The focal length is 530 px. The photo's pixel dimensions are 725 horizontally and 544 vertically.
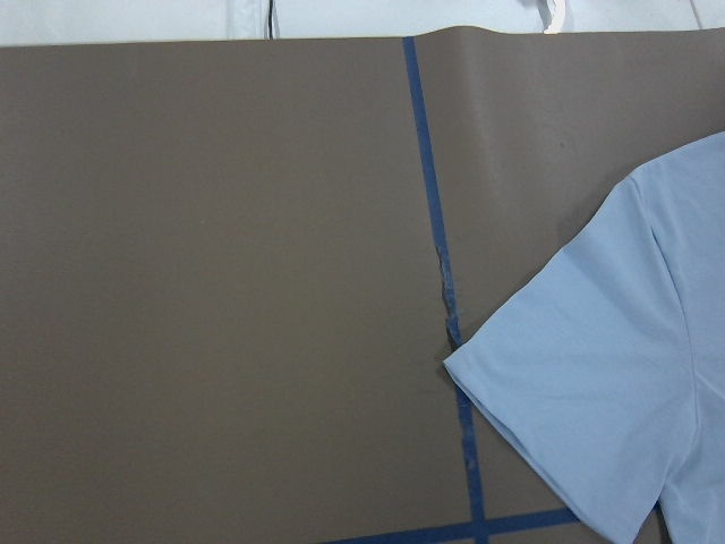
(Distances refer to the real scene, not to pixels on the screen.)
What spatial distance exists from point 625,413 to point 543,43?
32.7cm

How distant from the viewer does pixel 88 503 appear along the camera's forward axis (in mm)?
336

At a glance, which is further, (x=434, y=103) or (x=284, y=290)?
(x=434, y=103)

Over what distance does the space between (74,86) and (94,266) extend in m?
0.153

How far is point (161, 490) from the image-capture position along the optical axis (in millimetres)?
343

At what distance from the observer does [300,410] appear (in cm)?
36.7

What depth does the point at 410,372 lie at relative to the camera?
1.258ft

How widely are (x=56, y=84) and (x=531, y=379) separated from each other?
17.08 inches

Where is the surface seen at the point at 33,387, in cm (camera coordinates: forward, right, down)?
(35.2, -22.1, 7.5)

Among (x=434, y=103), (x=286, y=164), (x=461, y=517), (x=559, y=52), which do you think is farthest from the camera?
(x=559, y=52)

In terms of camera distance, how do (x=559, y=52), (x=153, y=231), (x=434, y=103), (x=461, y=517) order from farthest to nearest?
(x=559, y=52) > (x=434, y=103) > (x=153, y=231) > (x=461, y=517)

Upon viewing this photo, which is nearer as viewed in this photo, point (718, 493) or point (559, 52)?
point (718, 493)

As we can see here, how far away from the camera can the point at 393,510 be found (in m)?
0.355

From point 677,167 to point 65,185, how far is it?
0.502 m

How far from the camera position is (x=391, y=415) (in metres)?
0.373

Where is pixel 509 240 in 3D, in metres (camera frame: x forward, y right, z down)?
(0.421, 0.117, -0.027)

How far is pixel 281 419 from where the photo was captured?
36.4 cm

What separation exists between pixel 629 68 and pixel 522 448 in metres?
0.356

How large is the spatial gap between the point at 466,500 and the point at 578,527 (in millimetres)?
81

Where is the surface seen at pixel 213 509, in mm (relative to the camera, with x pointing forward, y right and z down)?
(343, -97, 153)

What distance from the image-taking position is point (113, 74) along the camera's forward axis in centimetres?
42.3

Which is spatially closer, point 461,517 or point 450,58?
point 461,517

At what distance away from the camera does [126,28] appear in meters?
0.557
